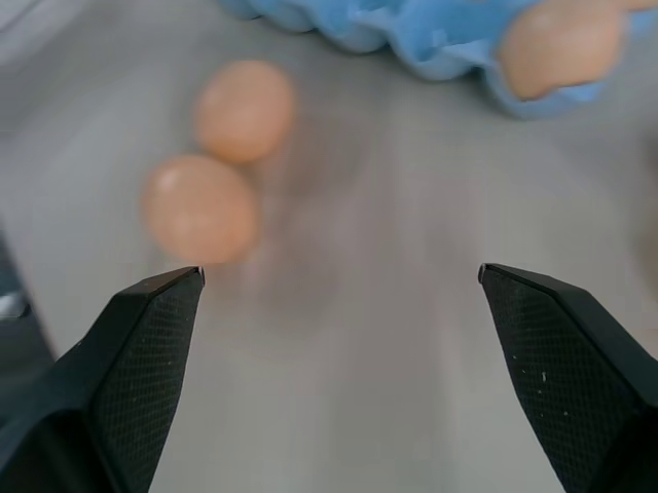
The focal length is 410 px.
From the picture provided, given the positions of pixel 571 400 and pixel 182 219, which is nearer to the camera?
pixel 571 400

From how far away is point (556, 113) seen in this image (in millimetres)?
174

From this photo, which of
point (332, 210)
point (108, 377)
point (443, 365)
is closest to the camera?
point (108, 377)

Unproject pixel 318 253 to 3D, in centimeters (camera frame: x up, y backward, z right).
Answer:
(-0.3, -16.8, -0.2)

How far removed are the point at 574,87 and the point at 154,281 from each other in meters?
0.174

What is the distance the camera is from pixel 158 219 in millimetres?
155

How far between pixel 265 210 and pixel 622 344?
0.480 ft

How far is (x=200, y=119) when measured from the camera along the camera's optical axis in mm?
183

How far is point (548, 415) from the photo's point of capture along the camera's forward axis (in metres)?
0.072

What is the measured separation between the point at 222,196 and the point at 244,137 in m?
0.037

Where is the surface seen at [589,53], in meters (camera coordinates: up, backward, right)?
(0.075, -0.156, 0.104)

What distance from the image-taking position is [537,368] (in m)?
0.077

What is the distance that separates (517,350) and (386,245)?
0.082 meters

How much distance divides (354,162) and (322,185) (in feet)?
0.059

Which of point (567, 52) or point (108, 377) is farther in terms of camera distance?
point (567, 52)

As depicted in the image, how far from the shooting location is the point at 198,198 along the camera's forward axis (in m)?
0.155

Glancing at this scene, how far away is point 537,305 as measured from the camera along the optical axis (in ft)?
0.256

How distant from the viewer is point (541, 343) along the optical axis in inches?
2.98

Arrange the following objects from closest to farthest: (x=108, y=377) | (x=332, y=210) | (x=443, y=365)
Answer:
(x=108, y=377), (x=443, y=365), (x=332, y=210)

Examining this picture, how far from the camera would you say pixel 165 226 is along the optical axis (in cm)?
15.5

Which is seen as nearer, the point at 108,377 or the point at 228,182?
the point at 108,377

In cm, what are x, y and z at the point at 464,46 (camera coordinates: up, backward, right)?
(9.1, -18.3, 6.4)
